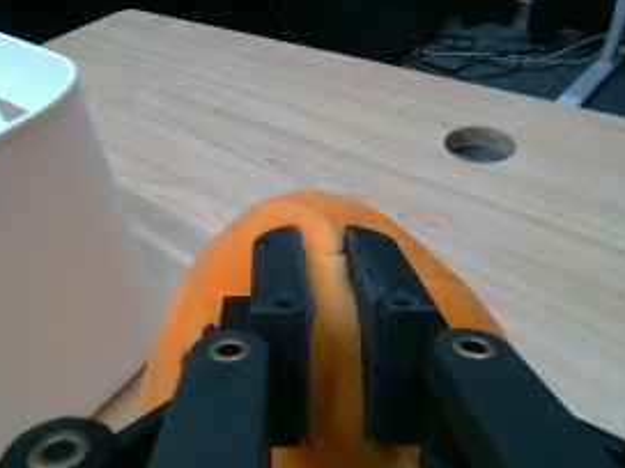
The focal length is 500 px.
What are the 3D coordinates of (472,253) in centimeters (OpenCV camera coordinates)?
(9.3, 1.1, 29.9)

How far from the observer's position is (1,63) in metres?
0.216

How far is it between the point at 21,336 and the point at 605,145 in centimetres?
38.1

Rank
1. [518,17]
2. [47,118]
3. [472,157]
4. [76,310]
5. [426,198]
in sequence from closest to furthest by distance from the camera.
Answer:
[47,118] → [76,310] → [426,198] → [472,157] → [518,17]

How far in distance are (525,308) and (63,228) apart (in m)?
0.225

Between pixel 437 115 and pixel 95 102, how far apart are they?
1.051ft

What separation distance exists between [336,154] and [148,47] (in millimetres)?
316

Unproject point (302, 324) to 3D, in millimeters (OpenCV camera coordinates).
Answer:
(-2, 14, 76)

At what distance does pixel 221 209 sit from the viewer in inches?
13.42

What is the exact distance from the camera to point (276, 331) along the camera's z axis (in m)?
0.076

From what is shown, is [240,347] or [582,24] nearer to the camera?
[240,347]

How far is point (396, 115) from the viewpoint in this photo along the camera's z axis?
1.362 ft

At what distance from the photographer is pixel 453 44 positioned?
6.423 ft

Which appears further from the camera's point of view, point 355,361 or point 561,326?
point 561,326

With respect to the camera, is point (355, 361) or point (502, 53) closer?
point (355, 361)

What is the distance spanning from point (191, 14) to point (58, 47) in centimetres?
116.1

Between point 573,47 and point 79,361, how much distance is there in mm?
2078

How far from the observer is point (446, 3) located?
2007 mm

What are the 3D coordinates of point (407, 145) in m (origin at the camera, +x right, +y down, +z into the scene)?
(0.071, -0.067, 0.383)

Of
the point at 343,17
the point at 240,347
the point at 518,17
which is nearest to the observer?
the point at 240,347

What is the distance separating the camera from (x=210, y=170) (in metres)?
0.375

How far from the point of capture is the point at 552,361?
0.246m

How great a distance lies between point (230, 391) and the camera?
0.061 m
